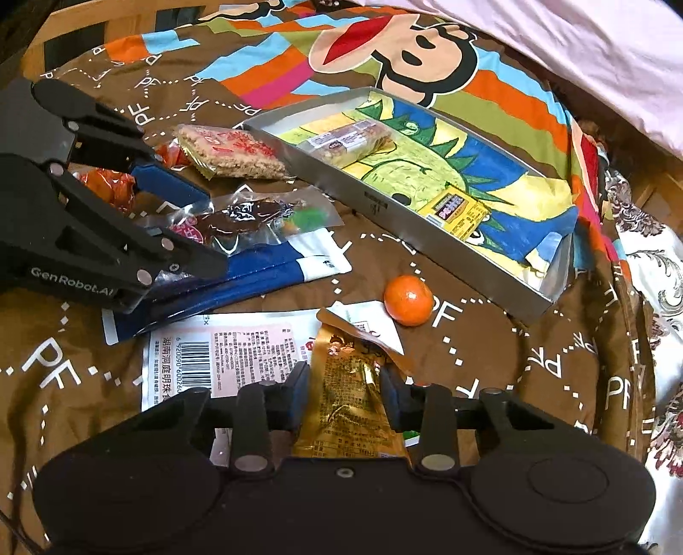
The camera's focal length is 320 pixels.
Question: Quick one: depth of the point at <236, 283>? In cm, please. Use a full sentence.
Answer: The z-distance from the camera to the point at <236, 283> is 19.4 cm.

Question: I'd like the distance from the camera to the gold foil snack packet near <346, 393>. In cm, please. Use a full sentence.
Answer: Measured from the camera, the gold foil snack packet near <346, 393> is 14.1 cm away.

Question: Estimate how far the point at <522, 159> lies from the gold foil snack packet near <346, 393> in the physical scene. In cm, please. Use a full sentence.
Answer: The distance separating the gold foil snack packet near <346, 393> and the point at <522, 159> is roughly 44.5 cm.

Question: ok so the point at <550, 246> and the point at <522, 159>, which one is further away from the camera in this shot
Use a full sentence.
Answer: For the point at <550, 246> versus the point at <522, 159>, the deeper object is the point at <522, 159>.

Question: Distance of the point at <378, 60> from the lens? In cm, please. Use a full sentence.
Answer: Measured from the camera, the point at <378, 60> is 44.2 cm away.

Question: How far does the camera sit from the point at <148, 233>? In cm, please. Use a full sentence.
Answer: The photo places the point at <148, 233> at a depth of 11.2 cm.

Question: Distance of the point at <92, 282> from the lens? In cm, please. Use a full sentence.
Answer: The camera is separated from the point at <92, 282> by 8.1 cm.

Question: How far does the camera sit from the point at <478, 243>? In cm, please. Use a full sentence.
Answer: Relative to the camera, the point at <478, 243> sits at a depth of 28.1 cm.

